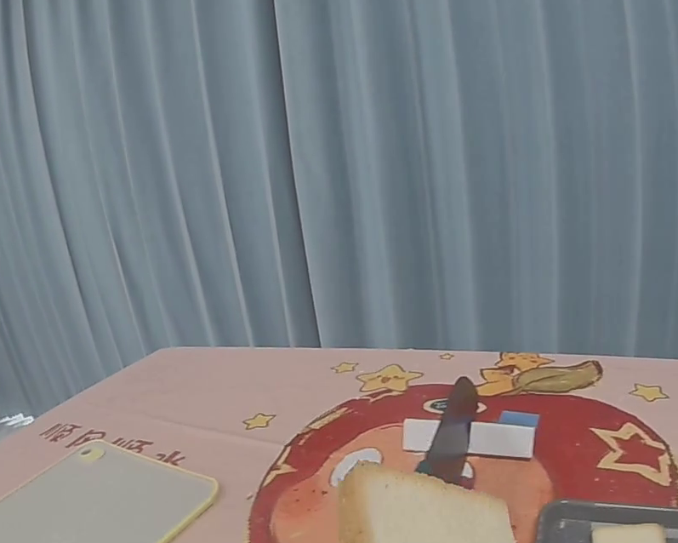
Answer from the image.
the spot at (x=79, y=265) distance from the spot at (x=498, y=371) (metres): 1.85
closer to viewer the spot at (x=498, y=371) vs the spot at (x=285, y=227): spot at (x=498, y=371)
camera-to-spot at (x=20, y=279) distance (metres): 2.10
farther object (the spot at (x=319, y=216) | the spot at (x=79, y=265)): spot at (x=79, y=265)
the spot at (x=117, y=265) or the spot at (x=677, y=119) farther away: spot at (x=117, y=265)
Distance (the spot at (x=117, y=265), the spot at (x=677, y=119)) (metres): 1.80
